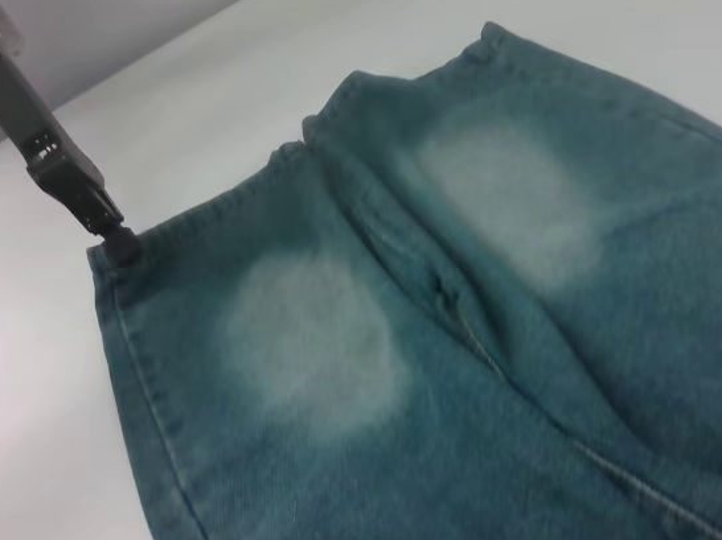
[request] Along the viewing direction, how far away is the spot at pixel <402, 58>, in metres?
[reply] The camera is 0.642 m from the spot at pixel <402, 58>.
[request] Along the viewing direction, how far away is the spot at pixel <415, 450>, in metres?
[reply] The camera is 0.366 m from the spot at pixel <415, 450>.
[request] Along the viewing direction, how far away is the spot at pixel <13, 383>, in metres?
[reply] The camera is 0.527 m from the spot at pixel <13, 383>.
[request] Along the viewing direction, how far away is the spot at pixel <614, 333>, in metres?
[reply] The camera is 0.371 m from the spot at pixel <614, 333>.
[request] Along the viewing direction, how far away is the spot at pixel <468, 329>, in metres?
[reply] The camera is 0.395 m from the spot at pixel <468, 329>.
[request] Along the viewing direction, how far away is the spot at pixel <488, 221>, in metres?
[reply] The camera is 0.464 m from the spot at pixel <488, 221>.
